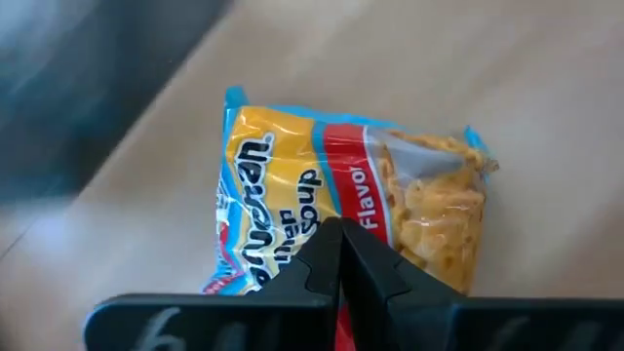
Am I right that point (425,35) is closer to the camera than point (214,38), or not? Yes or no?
yes
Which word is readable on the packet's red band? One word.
Flavor
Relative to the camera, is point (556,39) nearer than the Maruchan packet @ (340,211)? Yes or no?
no
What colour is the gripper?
The gripper is black.
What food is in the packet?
Dried ramen noodles
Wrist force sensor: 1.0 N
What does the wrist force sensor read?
The wrist force sensor reads 1.0 N.
